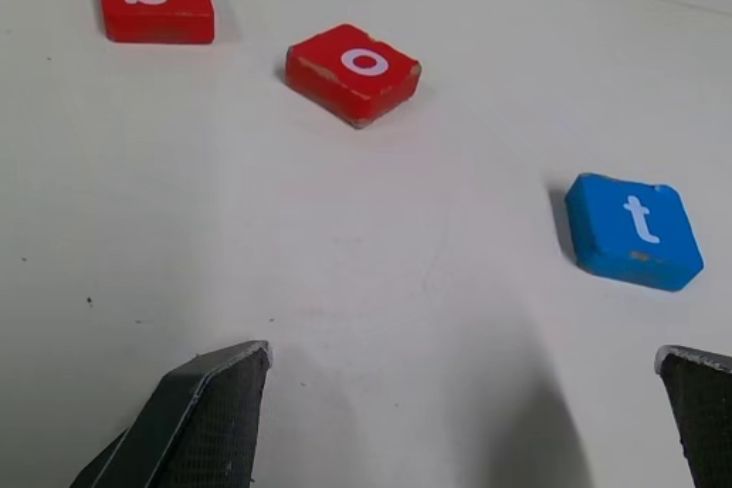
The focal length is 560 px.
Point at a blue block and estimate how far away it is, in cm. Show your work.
Position in the image: (630, 229)
Endpoints: (569, 221), (695, 242)
Size in pixels = sqrt((695 - 569)^2 + (242 - 221)^2) = 128 px
Physical size: about 3.4 cm
Distance from the camera = focal length * physical size / size in pixels = 560 * 3.4 / 128 = 14.9 cm
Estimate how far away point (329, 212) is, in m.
0.150
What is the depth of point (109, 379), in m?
0.112
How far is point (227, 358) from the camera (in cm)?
8.7
